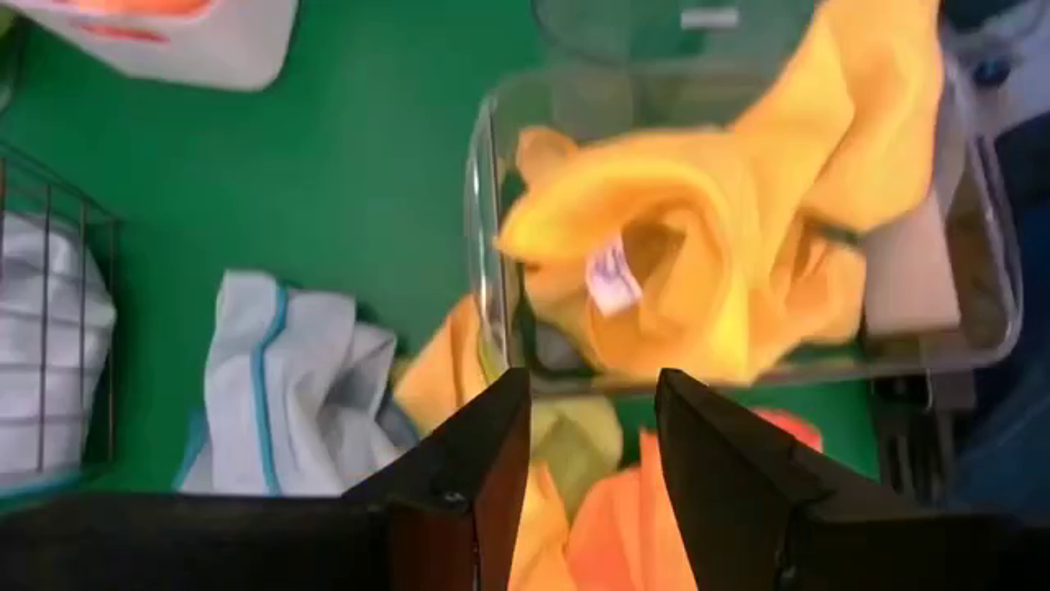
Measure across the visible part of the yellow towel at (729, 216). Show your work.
Real size ≈ 21.0 cm
Endpoints: (530, 301), (932, 130)
Size in pixels = √((932 - 530)² + (301 - 130)²) = 437 px
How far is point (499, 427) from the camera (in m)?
0.077
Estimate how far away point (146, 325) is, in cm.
33.8
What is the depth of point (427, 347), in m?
0.305
